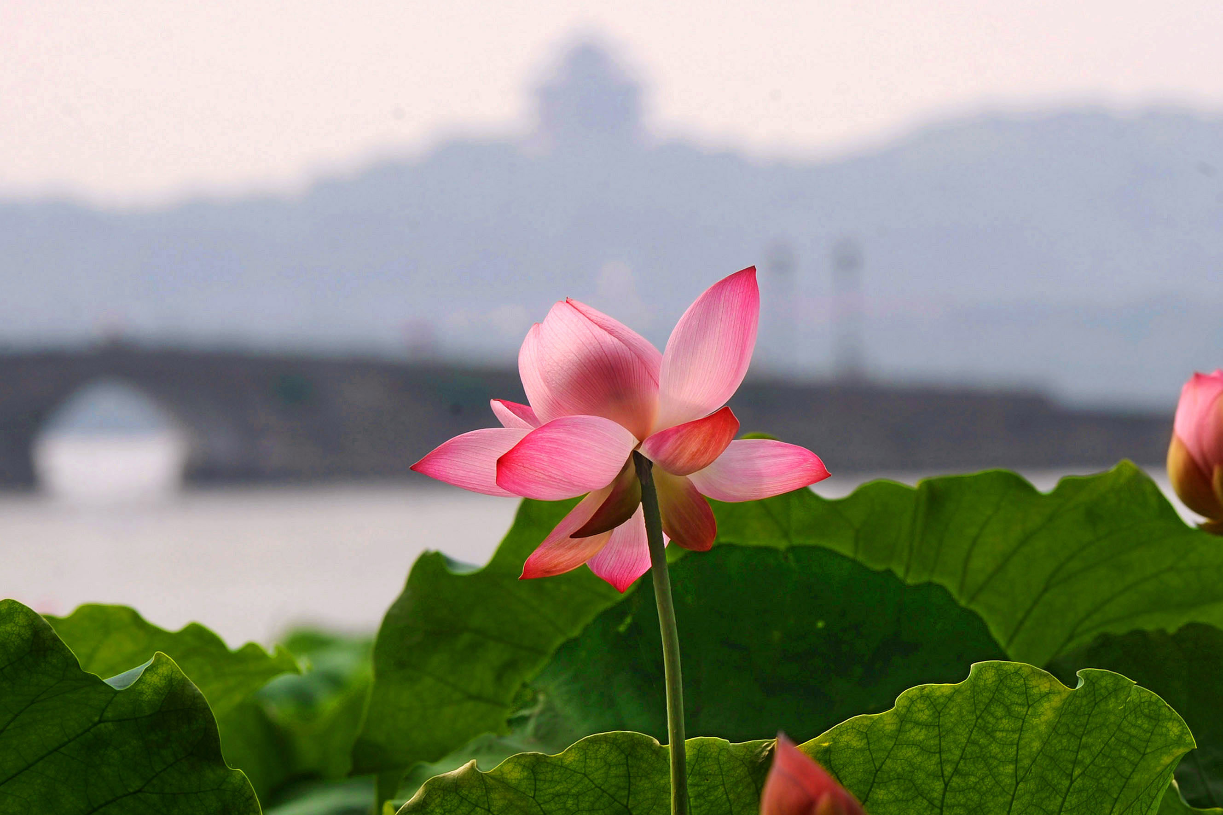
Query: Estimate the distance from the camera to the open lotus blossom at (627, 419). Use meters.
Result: 1.045 m
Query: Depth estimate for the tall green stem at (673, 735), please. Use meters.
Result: 0.966 m
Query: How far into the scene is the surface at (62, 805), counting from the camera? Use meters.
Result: 1.066 m
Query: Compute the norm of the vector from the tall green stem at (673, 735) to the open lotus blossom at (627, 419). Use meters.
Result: 0.190 m
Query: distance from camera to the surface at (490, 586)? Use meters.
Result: 1.565 m
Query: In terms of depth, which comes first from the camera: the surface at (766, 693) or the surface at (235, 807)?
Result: The surface at (235, 807)
